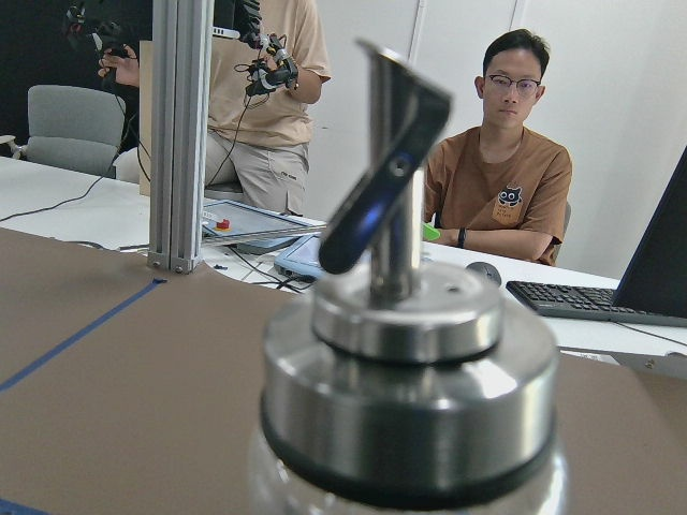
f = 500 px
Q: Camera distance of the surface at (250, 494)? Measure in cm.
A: 35.6 cm
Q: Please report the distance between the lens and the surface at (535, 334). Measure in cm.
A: 20.1 cm
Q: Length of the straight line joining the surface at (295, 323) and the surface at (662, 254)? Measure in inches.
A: 25.5 in
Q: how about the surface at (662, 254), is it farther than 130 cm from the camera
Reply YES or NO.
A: NO
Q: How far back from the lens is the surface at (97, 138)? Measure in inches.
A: 96.3 in
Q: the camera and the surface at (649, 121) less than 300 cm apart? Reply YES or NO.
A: YES
